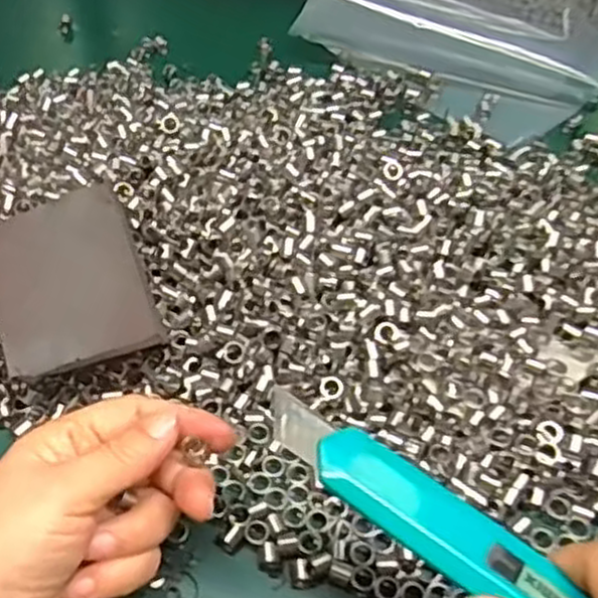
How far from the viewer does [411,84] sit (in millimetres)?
537

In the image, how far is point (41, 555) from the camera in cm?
24.6

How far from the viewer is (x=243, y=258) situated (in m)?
0.38

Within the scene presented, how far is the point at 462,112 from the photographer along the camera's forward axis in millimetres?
522

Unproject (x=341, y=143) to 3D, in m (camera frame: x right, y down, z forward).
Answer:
(0.025, -0.093, 0.470)

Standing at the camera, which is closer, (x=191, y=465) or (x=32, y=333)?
(x=191, y=465)

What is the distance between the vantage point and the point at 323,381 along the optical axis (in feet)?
1.19

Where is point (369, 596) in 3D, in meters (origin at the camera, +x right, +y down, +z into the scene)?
(0.028, 0.119, 0.314)

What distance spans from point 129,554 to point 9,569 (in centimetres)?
4.6

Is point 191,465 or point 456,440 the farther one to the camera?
point 456,440

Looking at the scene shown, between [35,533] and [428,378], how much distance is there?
7.67 inches

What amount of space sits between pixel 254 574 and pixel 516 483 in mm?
119

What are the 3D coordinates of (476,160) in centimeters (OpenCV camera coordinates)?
(10.6, -8.4, 48.5)

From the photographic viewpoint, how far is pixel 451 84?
0.54 m

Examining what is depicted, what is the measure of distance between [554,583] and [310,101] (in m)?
0.35

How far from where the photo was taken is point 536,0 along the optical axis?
22.27 inches

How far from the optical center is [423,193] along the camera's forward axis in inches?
16.68

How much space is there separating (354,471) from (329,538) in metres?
0.08

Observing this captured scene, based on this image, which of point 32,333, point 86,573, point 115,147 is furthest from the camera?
point 115,147

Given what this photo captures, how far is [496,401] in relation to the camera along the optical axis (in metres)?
0.36

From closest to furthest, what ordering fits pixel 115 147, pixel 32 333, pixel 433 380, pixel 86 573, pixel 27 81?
pixel 86 573 < pixel 32 333 < pixel 433 380 < pixel 115 147 < pixel 27 81

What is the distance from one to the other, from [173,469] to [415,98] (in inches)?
13.15

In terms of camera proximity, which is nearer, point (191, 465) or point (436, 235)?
point (191, 465)
